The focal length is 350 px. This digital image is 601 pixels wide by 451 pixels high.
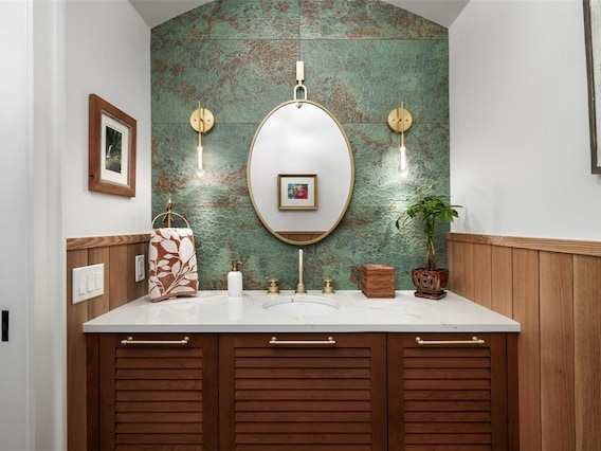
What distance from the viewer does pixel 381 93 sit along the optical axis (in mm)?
1907

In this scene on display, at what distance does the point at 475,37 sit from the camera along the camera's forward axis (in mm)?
1634

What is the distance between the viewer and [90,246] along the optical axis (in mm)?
1352

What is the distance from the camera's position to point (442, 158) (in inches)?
75.5

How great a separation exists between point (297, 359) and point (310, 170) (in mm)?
1001

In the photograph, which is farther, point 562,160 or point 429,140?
point 429,140

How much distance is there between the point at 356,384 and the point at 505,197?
0.94m

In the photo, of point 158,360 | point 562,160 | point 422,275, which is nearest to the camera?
point 562,160

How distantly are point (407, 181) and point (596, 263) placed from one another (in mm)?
1046

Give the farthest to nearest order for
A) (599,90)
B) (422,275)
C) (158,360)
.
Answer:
(422,275) > (158,360) > (599,90)

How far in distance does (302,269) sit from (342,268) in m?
0.23

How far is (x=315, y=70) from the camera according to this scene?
1.92 meters

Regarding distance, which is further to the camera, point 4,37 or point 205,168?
point 205,168

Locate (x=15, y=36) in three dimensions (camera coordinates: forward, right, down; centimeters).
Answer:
(110, -88, -59)

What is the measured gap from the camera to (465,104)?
1739 mm

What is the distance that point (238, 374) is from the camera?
1289mm

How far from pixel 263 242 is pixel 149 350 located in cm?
81

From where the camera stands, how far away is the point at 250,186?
6.23 feet

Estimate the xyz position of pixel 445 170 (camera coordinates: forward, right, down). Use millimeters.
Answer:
(1916, 800, -299)

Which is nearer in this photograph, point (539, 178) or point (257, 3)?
point (539, 178)

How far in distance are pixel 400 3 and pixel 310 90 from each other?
65 centimetres

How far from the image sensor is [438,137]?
1916mm

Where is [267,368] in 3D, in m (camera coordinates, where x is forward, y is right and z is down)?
(1.29, -0.12, 0.53)
